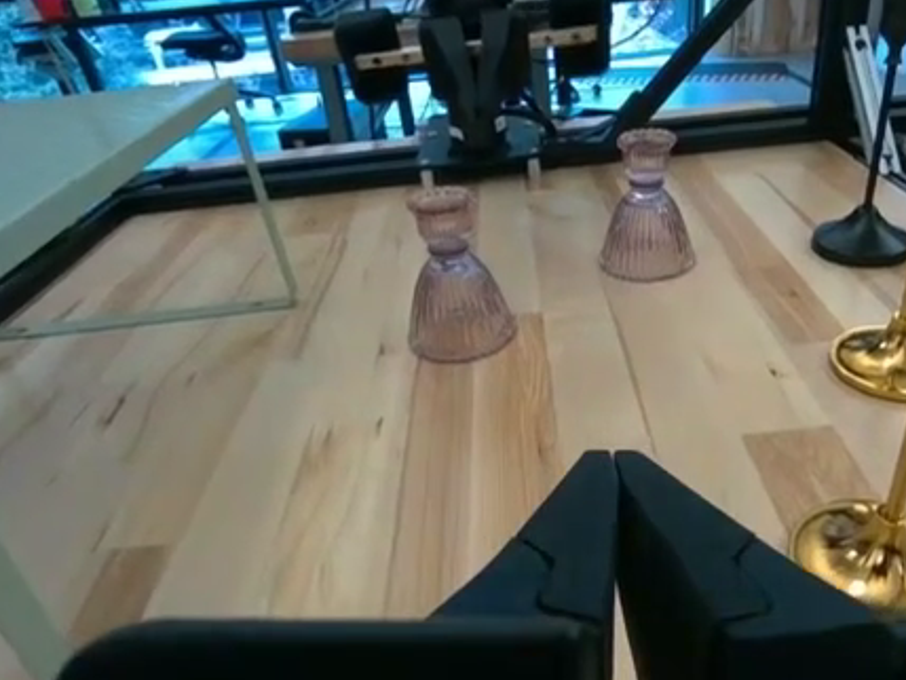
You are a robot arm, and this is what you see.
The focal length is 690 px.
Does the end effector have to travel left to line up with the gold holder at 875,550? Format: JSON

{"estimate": false}

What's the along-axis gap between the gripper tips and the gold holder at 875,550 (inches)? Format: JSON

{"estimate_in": 4.9}

